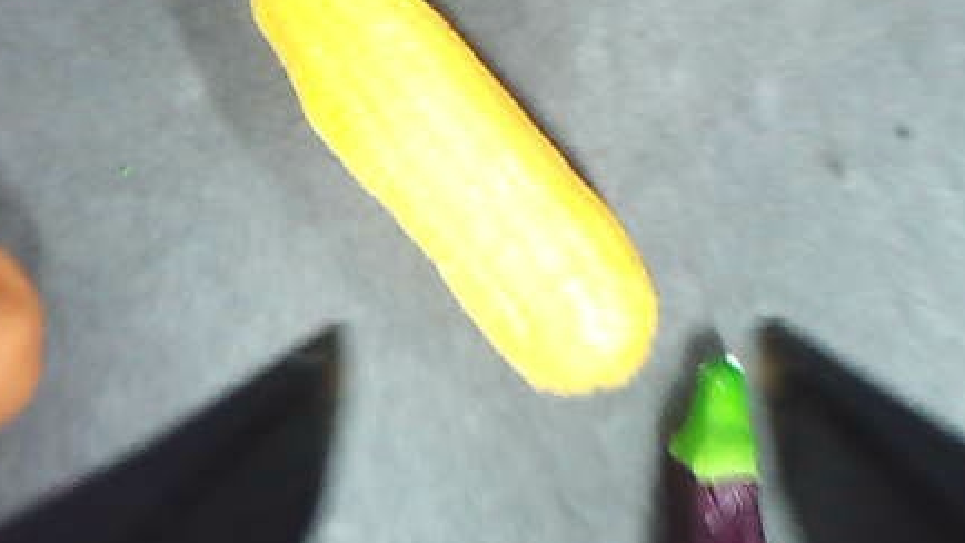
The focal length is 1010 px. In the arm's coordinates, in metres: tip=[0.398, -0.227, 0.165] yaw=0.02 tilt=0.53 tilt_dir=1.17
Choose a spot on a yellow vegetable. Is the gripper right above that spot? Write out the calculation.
Yellow vegetable: at (532, 254)
Going straight down, the gripper lands at: (428, 316)
Error right in the picture ≈ 0.020 m
Error up in the picture ≈ 0.016 m
Picture right, in the arm's axes = (cos(yaw), sin(yaw)) = (cos(0.02), sin(0.02)) = (1.000, 0.020)
Picture up, in the arm's axes = (-sin(yaw), cos(yaw)) = (-0.020, 1.000)
Move = error right × picture right + error up × picture up = 0.020 × (1.000, 0.020) + 0.016 × (-0.020, 1.000) = (0.020, 0.016) m
Goal = tip + move = (0.398, -0.227) + (0.020, 0.016) = (0.418, -0.211) m
Distance to move = √(0.020² + 0.016²) = 0.026 m
Lined up (within 0.02 m)? 0.026 ≥ 0.02, so no
